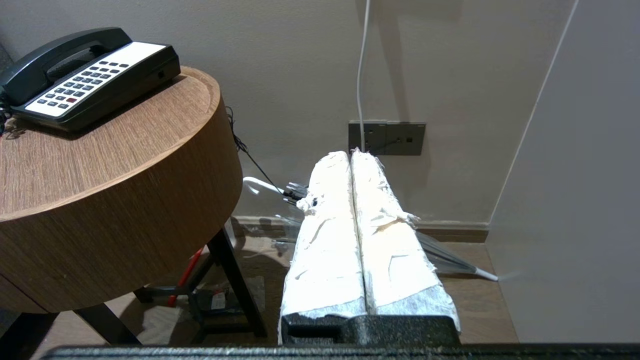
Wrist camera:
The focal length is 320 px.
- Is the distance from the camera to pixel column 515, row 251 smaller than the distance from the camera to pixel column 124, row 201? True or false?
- false
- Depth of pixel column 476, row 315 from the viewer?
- 80.7 centimeters
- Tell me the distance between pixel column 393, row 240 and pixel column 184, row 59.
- 72.7 centimeters
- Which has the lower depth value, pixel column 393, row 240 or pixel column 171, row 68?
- pixel column 393, row 240
